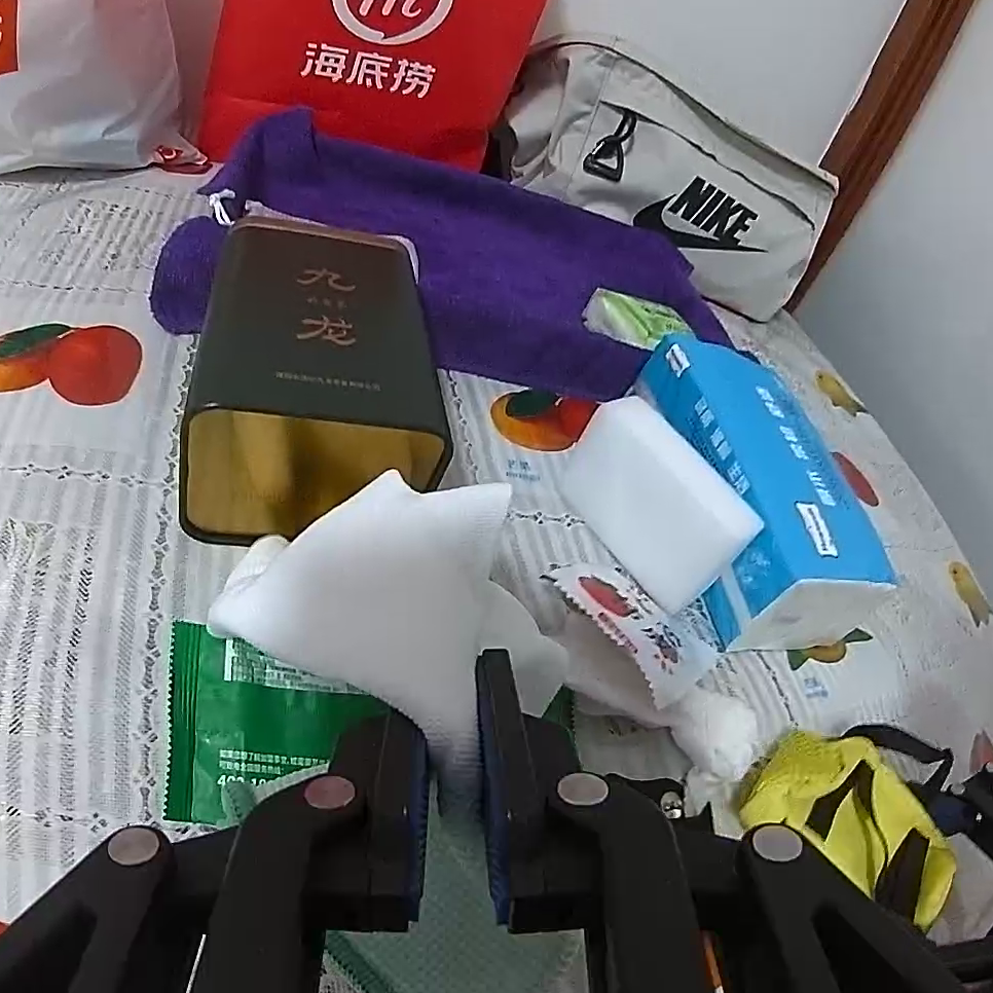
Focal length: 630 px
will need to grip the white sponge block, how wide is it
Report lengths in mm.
54 mm.
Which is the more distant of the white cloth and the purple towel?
The purple towel.
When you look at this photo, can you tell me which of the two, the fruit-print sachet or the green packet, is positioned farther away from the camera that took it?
The fruit-print sachet.
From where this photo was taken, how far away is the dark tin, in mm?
180 mm.
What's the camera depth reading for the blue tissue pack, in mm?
239 mm.
